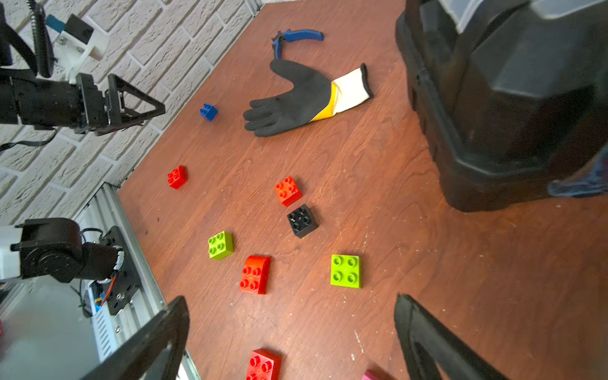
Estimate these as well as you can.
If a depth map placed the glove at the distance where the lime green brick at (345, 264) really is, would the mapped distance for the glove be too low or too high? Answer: Too low.
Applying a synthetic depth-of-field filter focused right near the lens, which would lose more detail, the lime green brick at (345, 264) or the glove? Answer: The glove.
